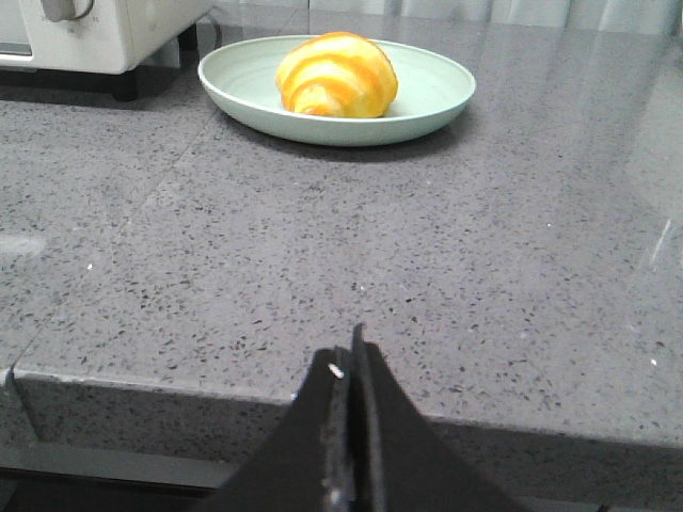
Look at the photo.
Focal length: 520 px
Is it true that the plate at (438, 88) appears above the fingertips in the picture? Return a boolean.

True

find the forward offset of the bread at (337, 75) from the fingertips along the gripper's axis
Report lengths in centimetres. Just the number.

24.2

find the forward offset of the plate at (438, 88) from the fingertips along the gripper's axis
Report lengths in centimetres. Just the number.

32.4

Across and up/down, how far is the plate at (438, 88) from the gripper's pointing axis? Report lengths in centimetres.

7.1 to the right, then 4.1 up

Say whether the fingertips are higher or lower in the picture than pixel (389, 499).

Higher

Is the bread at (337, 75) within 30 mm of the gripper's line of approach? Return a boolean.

False

